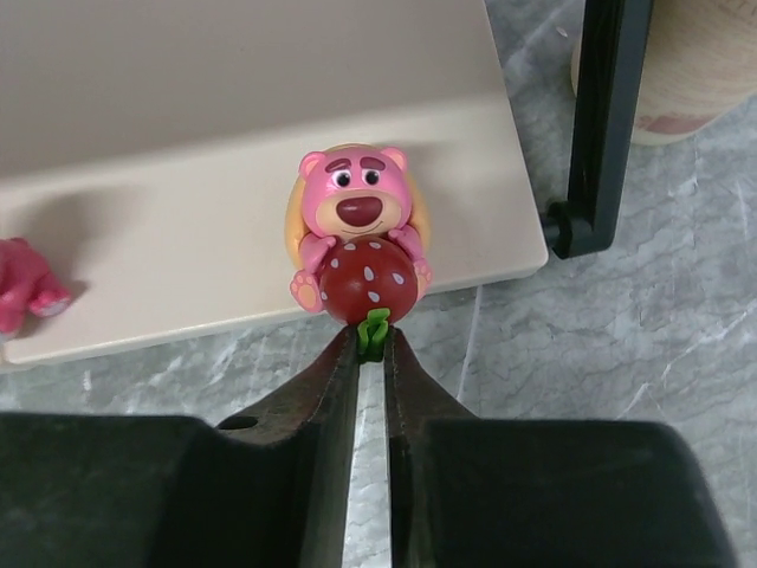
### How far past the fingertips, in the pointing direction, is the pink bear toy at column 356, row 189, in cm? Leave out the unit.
3.4

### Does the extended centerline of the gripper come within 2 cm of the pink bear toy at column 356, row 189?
no

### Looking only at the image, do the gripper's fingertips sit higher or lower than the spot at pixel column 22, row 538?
higher

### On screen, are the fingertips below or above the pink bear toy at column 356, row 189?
below

